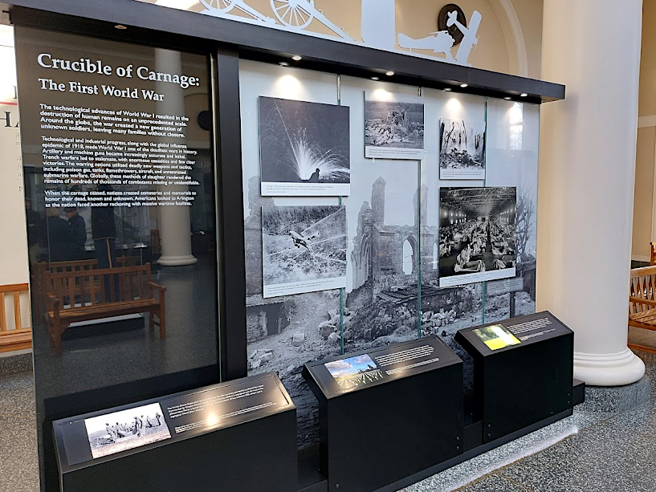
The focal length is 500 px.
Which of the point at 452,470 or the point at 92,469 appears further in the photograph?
the point at 452,470

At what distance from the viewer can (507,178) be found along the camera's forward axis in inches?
156

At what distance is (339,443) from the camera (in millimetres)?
2622

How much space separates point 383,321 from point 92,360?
177 centimetres

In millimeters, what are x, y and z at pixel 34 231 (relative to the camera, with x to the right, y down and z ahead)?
(-1240, -61, 2121)

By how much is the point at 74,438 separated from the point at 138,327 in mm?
552

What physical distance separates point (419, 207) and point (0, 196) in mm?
4165

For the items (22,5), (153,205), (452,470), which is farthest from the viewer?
(452,470)

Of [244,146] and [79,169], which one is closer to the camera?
[79,169]

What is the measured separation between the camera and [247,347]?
2789 mm

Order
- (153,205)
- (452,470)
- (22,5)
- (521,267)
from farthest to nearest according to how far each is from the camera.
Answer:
(521,267), (452,470), (153,205), (22,5)

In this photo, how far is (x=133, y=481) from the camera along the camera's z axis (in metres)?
2.04

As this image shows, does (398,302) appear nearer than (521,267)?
Yes

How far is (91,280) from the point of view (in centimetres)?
227

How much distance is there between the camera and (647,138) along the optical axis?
9.84 m

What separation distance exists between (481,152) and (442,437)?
204 cm

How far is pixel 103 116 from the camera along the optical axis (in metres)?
2.23

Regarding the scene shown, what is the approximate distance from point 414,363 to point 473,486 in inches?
29.9

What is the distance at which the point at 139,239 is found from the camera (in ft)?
7.77

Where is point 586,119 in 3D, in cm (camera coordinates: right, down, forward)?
(213, -104, 412)

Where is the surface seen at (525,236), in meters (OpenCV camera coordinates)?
(1.64, -0.08, 4.16)

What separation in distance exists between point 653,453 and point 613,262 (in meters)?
1.57

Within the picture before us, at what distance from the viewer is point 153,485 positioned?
2.08 metres
